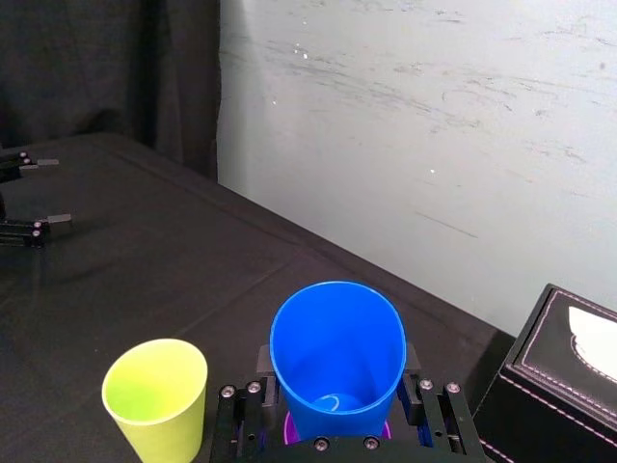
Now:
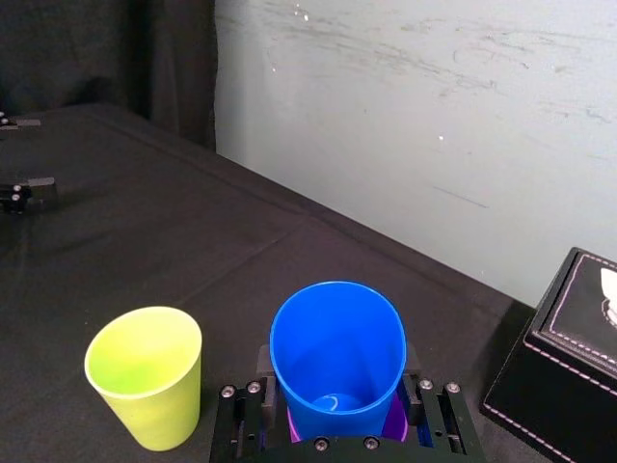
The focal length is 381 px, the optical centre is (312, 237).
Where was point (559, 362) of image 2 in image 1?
[530, 393]
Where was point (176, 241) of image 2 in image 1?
[180, 271]
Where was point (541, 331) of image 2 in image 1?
[514, 364]
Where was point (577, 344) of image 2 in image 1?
[546, 377]
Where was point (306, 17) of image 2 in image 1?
[305, 56]
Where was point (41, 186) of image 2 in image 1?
[59, 222]
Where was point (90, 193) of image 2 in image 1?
[98, 222]
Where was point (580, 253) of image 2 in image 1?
[554, 289]
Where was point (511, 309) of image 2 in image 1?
[495, 338]
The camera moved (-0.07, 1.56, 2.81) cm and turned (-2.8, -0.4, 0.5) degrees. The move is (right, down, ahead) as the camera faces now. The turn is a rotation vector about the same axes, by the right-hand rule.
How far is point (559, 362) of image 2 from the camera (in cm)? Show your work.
Same point in image 1: (530, 393)
Lens distortion: small
With the camera's turn undone = (530, 393) rotated by (2.8, 0.4, -0.5) degrees = (531, 370)
Parallax in x = 531 − 559 = -28 px
Pixels from centre = 531 − 312 = 219 px
Depth = (focal length × move right − pixels from centre × move ahead) / parallax = (381 × (-0.07) − 219 × 2.81) / (-28) = (-26.67 − 615.39) / (-28) = -642.06 / (-28) = 22.9 cm
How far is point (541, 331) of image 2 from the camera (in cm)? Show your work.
Same point in image 1: (514, 364)
Lens distortion: small
With the camera's turn undone = (514, 364) rotated by (2.8, 0.4, -0.5) degrees = (515, 342)
Parallax in x = 515 − 541 = -26 px
Pixels from centre = 515 − 312 = 203 px
Depth = (focal length × move right − pixels from centre × move ahead) / parallax = (381 × (-0.07) − 203 × 2.81) / (-26) = (-26.67 − 570.43) / (-26) = -597.1 / (-26) = 23.0 cm
